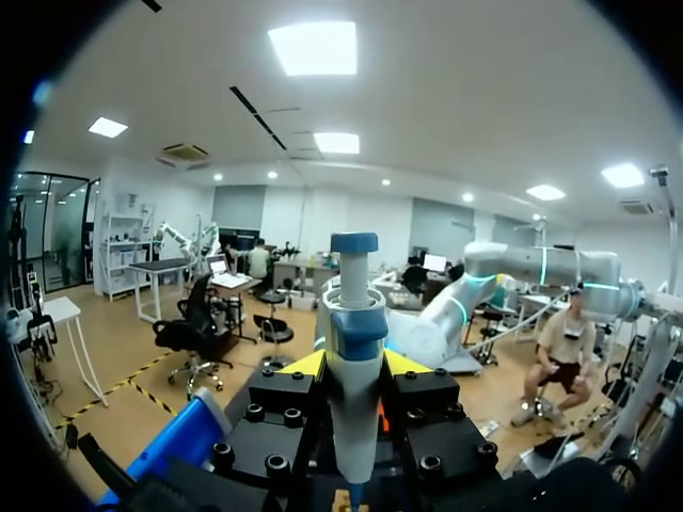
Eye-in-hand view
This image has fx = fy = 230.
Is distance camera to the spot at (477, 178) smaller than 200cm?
No.
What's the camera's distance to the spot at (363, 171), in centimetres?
377.4cm.
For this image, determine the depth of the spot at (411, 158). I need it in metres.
3.147m.
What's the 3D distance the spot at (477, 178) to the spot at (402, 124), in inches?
80.5in.
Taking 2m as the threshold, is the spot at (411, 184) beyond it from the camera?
Yes.
